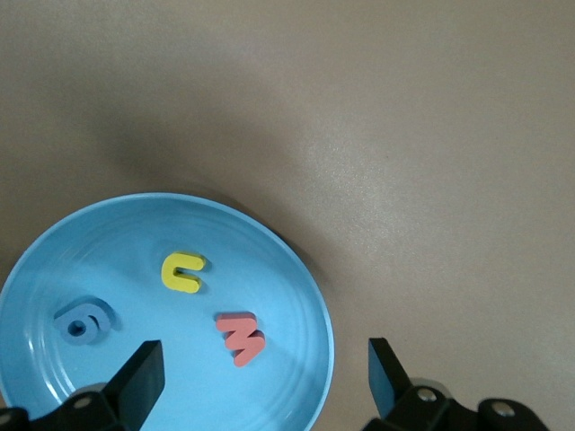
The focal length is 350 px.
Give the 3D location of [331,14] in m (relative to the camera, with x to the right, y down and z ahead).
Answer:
(0.024, -0.117, 0.199)

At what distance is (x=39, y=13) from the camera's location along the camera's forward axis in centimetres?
19.2

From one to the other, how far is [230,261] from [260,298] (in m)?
0.031

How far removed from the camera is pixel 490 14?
0.203m

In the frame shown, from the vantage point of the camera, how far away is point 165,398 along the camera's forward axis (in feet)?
0.754

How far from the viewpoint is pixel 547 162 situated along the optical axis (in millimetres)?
219

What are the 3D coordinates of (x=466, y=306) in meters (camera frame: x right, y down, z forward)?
(0.120, 0.061, 0.234)

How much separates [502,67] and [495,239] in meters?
0.107

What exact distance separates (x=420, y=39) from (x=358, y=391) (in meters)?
0.232

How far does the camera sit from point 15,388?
20.7 centimetres

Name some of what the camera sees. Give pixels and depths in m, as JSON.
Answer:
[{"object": "blue-grey rounded letter", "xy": [84, 321], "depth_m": 0.214}]

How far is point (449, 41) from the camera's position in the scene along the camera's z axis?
20.4 centimetres

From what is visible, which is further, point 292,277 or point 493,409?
point 292,277

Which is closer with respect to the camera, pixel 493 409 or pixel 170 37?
pixel 493 409

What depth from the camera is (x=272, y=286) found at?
0.712ft

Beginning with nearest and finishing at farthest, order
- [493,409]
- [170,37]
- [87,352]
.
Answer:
[493,409] → [170,37] → [87,352]

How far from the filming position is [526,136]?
216 millimetres

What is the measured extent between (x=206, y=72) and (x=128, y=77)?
0.045 meters
